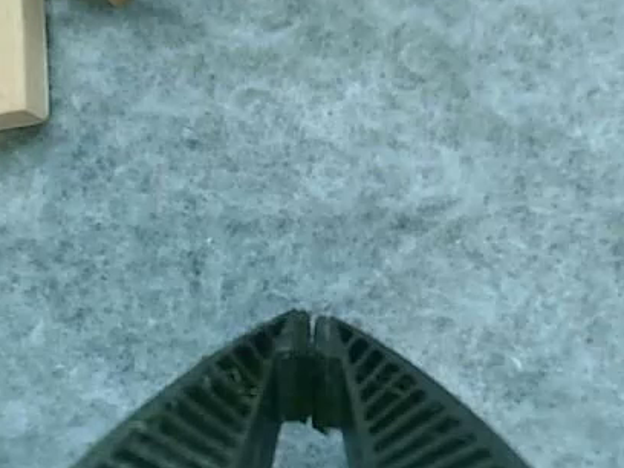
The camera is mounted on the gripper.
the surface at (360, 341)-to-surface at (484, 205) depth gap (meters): 0.02
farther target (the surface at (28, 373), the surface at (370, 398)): surface at (28, 373)
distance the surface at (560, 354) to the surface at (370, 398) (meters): 0.05
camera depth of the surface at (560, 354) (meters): 0.13
